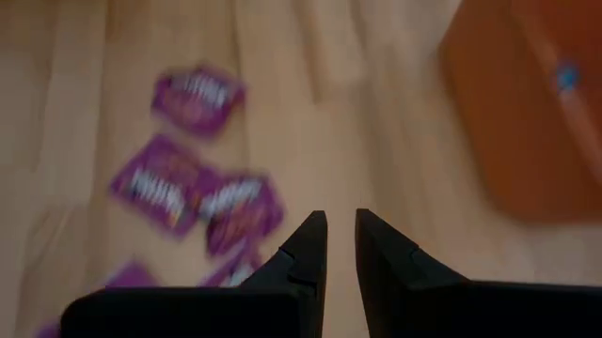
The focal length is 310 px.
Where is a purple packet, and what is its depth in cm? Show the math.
Position in the image: (199, 94)
Endpoints: (159, 78), (230, 113)
Span in the image = sqrt((230 - 159)^2 + (113 - 78)^2) = 79 px
Real span: about 8.1 cm
Depth = focal length * real span / span in the image = 310 * 8.1 / 79 = 31.8 cm
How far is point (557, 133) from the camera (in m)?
0.213
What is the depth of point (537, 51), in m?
0.220
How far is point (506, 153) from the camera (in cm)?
26.8
